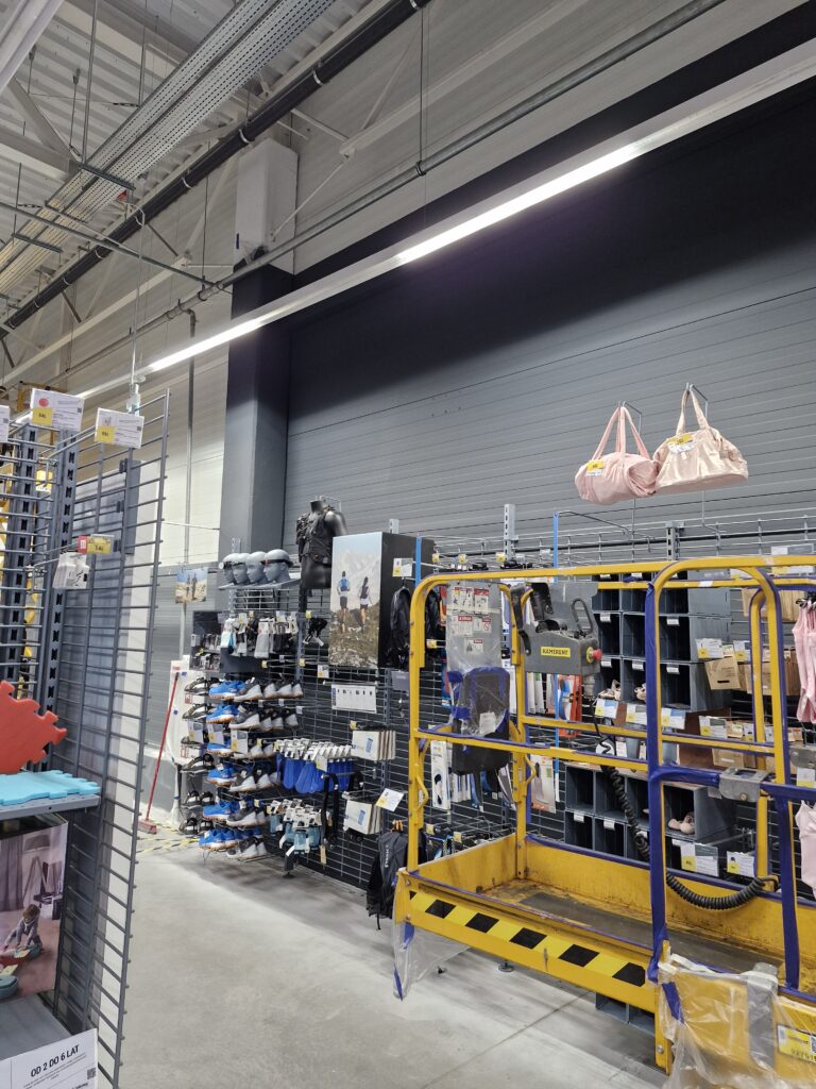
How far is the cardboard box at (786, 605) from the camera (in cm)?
277.4
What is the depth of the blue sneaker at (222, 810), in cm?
525.5
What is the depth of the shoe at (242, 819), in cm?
500.6
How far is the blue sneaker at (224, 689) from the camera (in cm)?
531.9
